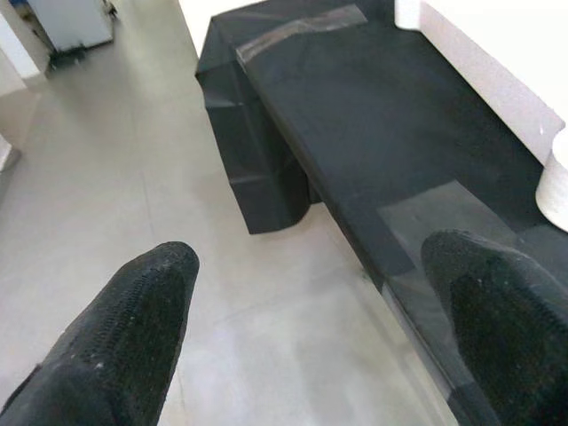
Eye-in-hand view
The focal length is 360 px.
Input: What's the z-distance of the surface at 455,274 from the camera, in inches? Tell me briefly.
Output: Maybe 3.3 in.
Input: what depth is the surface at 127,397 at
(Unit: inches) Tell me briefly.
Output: About 2.5 in.
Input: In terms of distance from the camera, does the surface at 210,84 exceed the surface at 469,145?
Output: Yes
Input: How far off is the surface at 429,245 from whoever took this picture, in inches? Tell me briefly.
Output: Somewhere near 4.0 in.
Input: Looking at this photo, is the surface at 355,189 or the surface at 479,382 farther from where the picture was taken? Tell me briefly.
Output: The surface at 355,189.
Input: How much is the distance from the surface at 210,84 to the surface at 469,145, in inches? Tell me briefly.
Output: My estimate is 19.9 in.
